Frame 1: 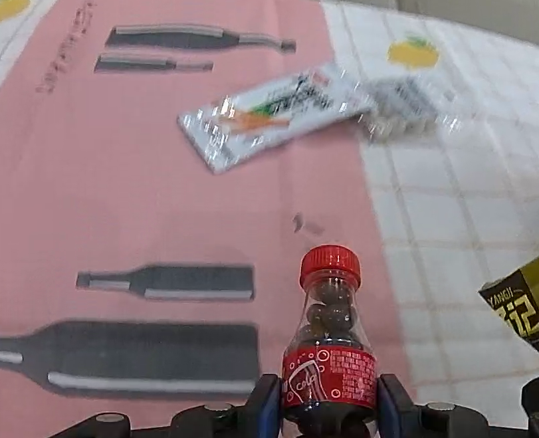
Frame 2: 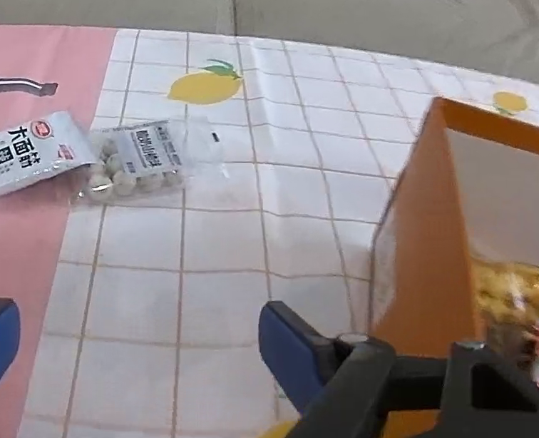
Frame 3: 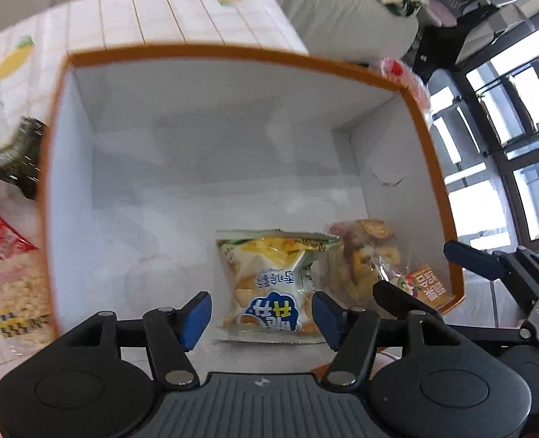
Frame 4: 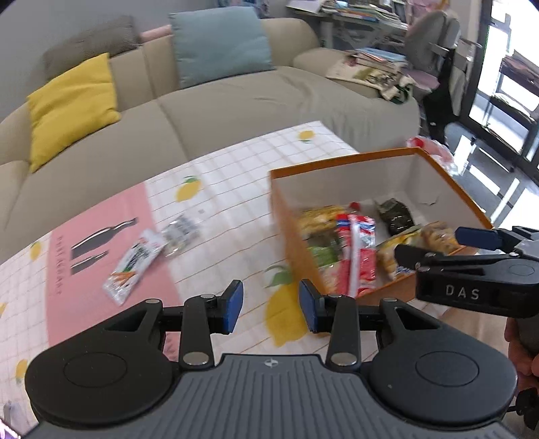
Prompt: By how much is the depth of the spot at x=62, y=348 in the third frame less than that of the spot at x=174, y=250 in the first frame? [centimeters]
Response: 22 centimetres

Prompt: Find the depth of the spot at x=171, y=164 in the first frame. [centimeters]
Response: 32 centimetres

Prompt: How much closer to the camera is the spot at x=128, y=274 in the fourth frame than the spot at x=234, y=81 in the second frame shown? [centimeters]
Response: 9 centimetres

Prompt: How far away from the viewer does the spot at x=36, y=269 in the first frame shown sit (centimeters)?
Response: 26 centimetres

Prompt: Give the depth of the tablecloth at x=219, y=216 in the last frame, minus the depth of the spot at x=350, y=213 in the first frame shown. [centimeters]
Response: 14 centimetres

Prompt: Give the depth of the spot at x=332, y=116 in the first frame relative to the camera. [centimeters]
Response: 35 centimetres

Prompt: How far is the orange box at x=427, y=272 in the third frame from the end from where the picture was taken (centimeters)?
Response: 22 centimetres

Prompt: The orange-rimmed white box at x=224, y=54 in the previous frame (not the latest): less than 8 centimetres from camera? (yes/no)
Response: no

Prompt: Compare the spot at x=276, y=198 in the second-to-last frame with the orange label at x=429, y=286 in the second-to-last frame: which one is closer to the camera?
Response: the orange label at x=429, y=286 in the second-to-last frame

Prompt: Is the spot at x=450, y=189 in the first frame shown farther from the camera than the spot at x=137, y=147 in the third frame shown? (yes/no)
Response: yes

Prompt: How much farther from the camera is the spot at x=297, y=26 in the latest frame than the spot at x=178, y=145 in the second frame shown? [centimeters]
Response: 76 centimetres

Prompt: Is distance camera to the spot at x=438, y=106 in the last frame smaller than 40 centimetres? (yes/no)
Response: no

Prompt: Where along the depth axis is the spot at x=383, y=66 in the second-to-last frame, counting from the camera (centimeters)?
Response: 71 centimetres

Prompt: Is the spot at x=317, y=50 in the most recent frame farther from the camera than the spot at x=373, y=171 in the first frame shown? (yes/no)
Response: yes

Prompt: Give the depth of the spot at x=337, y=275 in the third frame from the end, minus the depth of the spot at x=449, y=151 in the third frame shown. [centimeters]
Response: -121 centimetres

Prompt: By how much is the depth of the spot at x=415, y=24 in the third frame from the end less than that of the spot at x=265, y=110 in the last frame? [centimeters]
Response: 10 centimetres

